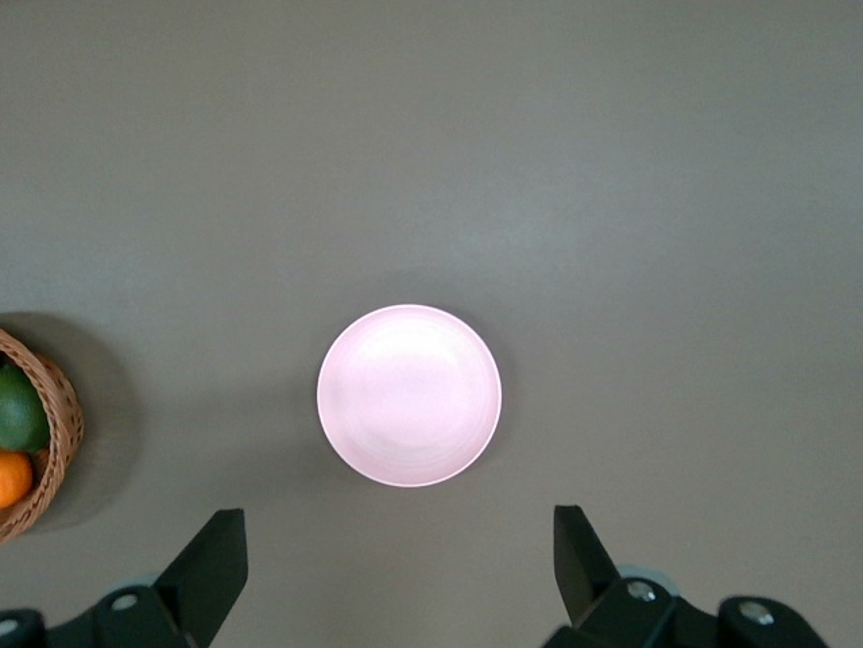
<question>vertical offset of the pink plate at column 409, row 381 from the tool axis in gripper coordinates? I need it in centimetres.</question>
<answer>The gripper should go 4.9 cm down.</answer>
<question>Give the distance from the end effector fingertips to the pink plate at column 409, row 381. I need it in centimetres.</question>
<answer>Looks like 41.5 cm.</answer>
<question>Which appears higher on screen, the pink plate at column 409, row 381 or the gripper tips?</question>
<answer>The pink plate at column 409, row 381 is higher in the camera image.</answer>
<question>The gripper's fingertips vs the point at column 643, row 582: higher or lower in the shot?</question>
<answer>In the shot, the gripper's fingertips appear higher than the point at column 643, row 582.</answer>
